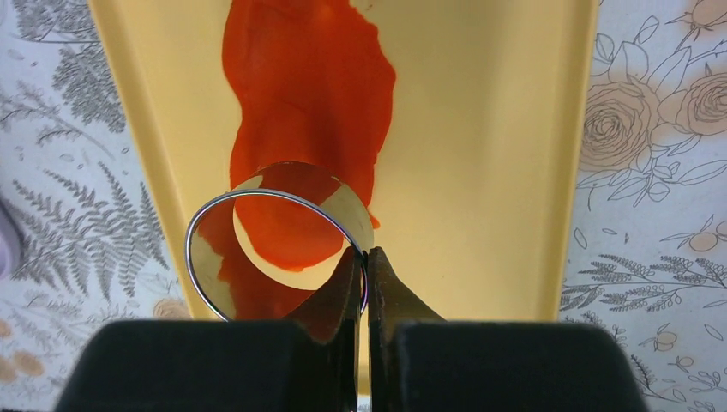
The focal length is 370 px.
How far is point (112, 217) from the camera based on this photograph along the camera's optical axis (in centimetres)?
23.9

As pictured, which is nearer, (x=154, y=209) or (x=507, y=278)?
(x=507, y=278)

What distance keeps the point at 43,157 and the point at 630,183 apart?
33.4cm

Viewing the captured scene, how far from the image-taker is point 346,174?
0.195 meters

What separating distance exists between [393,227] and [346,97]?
0.237ft

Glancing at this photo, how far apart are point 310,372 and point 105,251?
272 mm

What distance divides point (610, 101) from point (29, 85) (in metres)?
0.307

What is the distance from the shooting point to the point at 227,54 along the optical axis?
18.1 cm

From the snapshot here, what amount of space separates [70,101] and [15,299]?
18.6 cm

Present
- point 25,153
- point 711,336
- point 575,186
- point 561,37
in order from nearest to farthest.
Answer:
point 561,37 < point 575,186 < point 711,336 < point 25,153

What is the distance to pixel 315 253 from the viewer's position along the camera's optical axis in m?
0.216

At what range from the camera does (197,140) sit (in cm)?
20.3

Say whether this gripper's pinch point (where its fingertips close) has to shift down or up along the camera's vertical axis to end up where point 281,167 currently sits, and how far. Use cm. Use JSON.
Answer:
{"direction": "up", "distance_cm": 3.7}

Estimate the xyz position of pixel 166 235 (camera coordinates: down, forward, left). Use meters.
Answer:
(0.015, 0.225, 0.122)

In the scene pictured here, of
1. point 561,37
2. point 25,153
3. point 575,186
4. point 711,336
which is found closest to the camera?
point 561,37

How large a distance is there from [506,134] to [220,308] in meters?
0.149

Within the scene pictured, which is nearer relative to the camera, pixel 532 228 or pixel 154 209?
pixel 532 228

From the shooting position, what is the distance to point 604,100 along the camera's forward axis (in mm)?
164

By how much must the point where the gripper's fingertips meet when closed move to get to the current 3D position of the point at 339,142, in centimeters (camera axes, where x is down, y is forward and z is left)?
(-5.3, 3.9, 1.3)

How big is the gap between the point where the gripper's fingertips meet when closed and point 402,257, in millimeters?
65

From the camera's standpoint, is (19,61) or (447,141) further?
(19,61)

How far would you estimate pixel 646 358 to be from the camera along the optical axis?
0.210m

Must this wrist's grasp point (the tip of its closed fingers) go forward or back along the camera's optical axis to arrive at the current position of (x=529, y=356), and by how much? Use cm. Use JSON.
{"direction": "back", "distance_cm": 11.7}

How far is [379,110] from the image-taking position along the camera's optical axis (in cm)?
18.0

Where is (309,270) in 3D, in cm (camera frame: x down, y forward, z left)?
(3.6, 22.2, 3.4)

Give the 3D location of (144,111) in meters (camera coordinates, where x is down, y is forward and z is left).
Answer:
(-0.054, 0.199, 0.120)

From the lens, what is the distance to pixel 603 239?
0.188 meters
